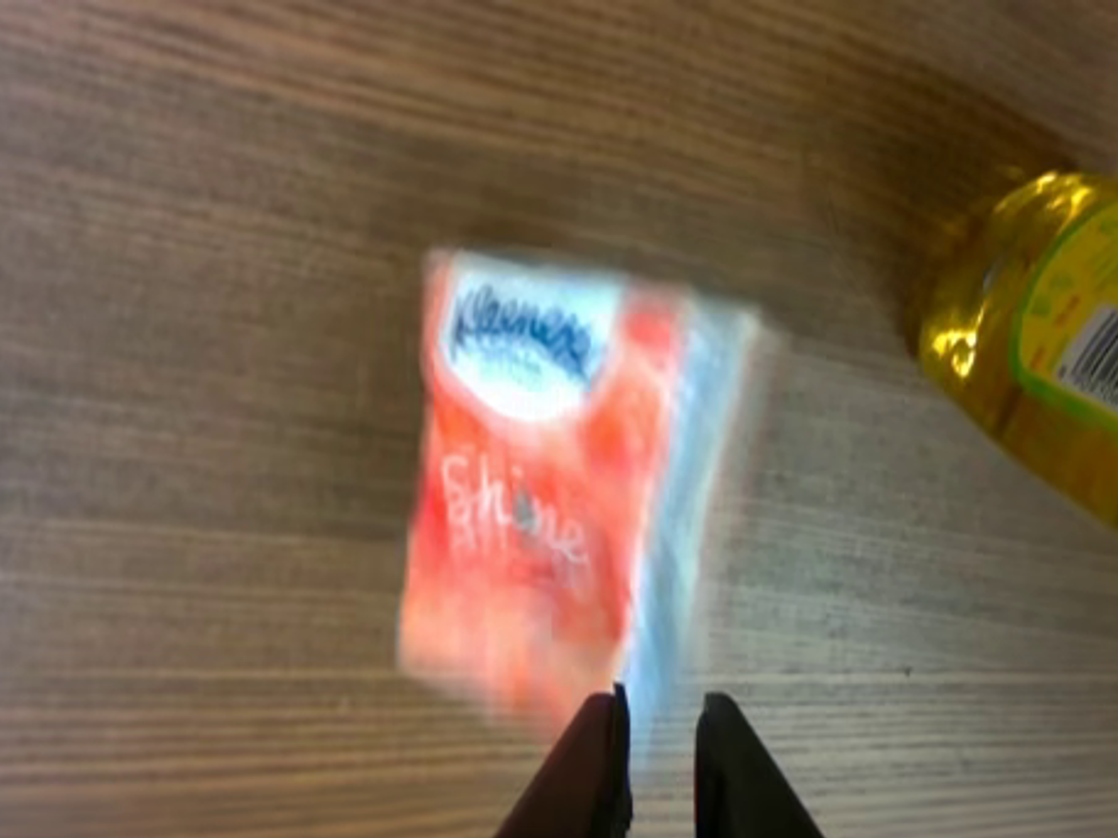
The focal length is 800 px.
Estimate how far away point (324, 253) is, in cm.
14.2
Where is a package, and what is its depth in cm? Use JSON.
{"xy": [597, 368], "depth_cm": 16.3}
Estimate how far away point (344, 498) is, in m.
0.16
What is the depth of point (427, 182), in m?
0.14
